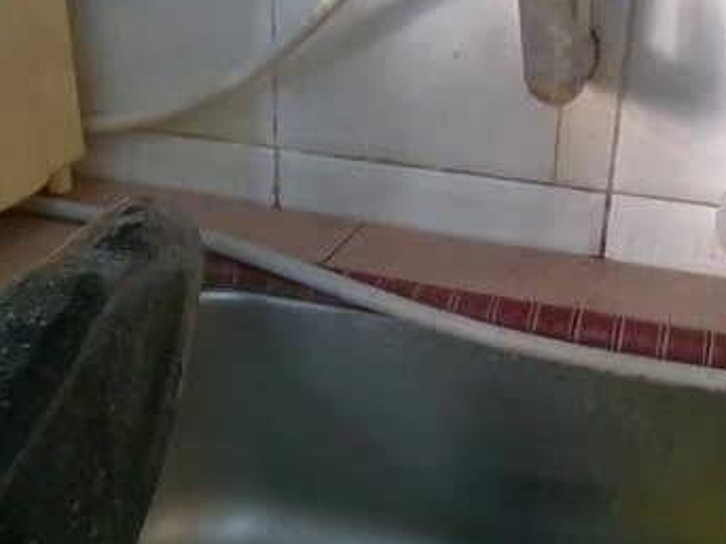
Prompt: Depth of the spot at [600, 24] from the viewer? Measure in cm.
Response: The spot at [600, 24] sits about 40.0 centimetres away.

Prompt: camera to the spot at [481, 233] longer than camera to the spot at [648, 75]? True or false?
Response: true

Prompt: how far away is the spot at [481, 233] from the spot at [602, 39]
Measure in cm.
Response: Somewhere around 12.2 centimetres.

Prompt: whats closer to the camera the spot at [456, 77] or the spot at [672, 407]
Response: The spot at [672, 407] is closer to the camera.

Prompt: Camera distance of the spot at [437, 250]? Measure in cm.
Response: Close to 45.4 centimetres.

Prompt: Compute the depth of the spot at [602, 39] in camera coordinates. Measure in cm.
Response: Depth: 40.3 centimetres.

